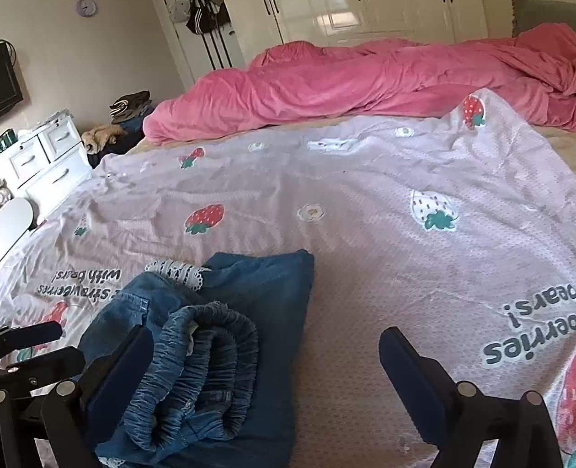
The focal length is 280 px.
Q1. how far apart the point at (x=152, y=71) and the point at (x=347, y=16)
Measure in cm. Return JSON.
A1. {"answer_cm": 200.5}

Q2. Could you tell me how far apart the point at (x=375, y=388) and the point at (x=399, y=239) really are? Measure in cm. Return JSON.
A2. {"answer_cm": 15.3}

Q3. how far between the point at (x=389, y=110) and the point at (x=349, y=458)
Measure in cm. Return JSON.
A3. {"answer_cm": 67.1}

